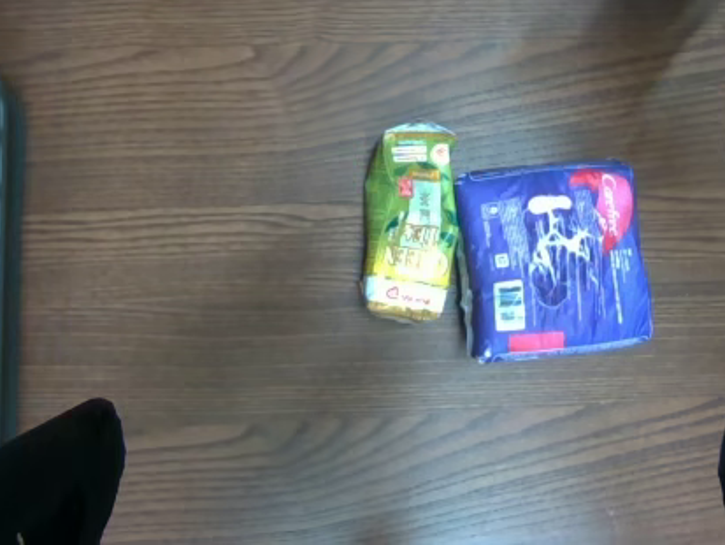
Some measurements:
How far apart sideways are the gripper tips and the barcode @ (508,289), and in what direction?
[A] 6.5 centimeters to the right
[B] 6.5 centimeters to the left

[A]

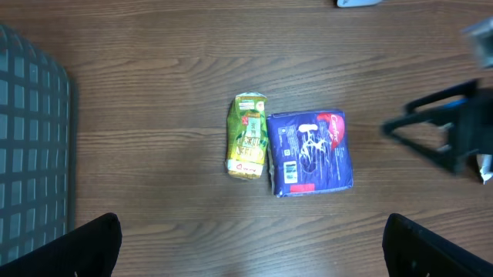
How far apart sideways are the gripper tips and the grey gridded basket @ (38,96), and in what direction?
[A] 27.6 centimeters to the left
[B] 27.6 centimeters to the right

[A]

